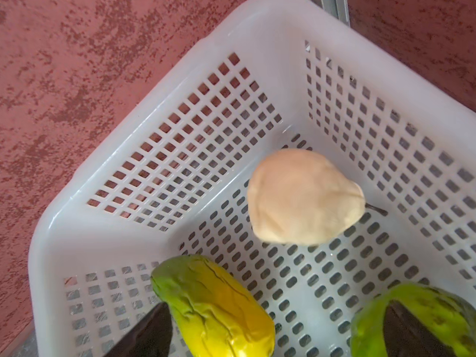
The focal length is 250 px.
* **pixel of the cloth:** not in frame
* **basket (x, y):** (268, 19)
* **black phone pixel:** no black phone visible
